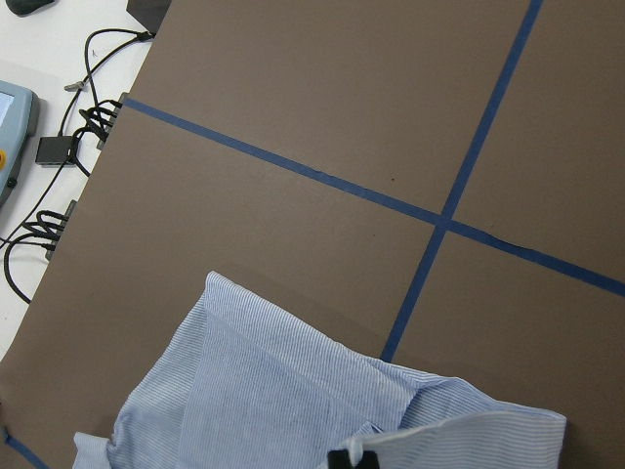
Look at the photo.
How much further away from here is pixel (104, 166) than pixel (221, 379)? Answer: approx. 4.2 in
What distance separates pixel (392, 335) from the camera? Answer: approx. 15.3 in
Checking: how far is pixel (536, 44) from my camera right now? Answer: approx. 15.6 in
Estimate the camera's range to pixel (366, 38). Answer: approx. 17.8 in
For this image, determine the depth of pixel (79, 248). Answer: approx. 20.5 in
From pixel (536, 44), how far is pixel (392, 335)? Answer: approx. 11.2 in
